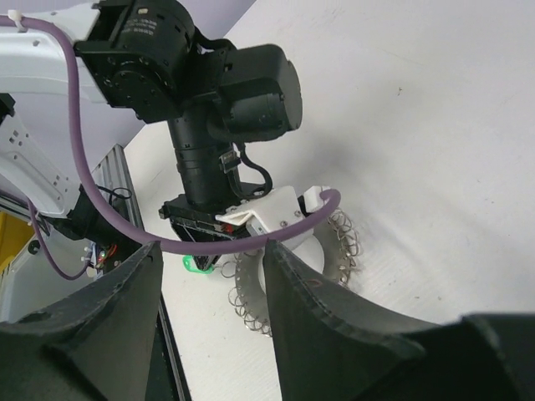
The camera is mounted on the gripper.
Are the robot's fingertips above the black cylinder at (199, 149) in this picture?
no
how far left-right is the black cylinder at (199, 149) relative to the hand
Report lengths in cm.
left by 1.3 cm
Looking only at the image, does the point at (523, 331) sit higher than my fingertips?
no
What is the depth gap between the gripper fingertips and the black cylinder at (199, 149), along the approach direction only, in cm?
15.4 cm
